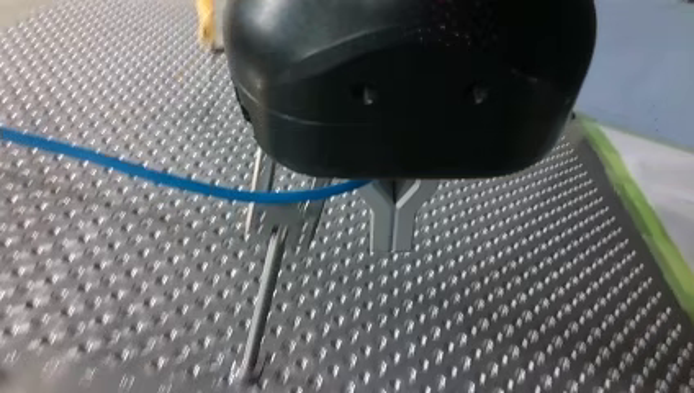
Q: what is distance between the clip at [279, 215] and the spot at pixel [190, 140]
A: Roughly 11.4 inches
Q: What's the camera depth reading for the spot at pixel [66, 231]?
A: Roughly 13.4 inches
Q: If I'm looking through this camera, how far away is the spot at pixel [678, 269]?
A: Roughly 21.1 inches
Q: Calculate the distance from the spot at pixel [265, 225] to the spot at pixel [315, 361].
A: Roughly 5.0 inches
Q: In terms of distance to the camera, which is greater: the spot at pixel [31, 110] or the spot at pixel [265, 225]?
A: The spot at pixel [31, 110]
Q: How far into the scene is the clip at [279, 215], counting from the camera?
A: Roughly 8.6 inches
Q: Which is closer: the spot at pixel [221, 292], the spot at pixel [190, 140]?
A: The spot at pixel [221, 292]
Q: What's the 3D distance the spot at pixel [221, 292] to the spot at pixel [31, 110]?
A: Roughly 10.4 inches
